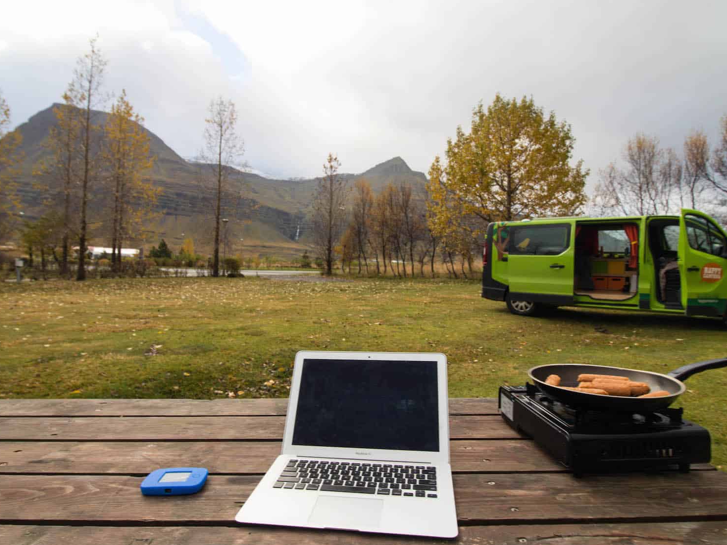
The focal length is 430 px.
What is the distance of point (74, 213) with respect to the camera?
73.6 feet

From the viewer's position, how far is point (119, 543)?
933 mm

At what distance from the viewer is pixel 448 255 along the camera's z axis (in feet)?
110

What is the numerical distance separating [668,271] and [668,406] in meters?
9.14

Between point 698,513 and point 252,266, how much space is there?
58.2 meters

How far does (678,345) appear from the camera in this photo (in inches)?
278

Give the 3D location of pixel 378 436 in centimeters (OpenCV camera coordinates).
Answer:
(5, 50, 131)

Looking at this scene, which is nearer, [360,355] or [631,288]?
[360,355]

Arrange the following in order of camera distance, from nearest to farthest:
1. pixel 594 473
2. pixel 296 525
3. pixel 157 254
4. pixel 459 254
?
pixel 296 525 < pixel 594 473 < pixel 459 254 < pixel 157 254

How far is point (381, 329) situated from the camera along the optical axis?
316 inches

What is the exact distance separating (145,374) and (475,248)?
2663cm

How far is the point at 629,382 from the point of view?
1.37 m

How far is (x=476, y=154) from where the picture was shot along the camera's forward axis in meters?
23.3

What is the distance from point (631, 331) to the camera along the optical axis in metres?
8.42

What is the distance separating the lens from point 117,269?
23.8 m

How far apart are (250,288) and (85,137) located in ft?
40.3

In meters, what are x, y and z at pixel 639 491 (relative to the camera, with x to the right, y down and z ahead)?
(0.75, 0.59, 1.16)

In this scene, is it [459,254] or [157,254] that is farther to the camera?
[157,254]

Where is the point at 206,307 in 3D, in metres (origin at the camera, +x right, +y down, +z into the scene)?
(-4.03, 0.90, 11.04)

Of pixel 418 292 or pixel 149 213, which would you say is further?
pixel 149 213

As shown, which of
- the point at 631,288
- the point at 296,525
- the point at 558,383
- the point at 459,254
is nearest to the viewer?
the point at 296,525

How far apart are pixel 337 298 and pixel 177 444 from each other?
12.5m

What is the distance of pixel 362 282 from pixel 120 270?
13.5 m
